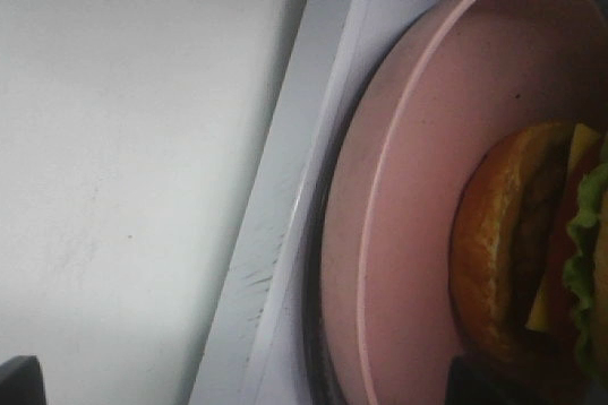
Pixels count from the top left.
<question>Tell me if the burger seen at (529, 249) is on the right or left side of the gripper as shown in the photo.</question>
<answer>right</answer>
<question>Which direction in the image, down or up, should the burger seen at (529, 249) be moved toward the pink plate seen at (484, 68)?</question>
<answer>up</answer>
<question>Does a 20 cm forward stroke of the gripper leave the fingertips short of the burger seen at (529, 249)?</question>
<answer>No</answer>
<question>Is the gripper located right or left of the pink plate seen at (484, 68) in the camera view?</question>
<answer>left</answer>
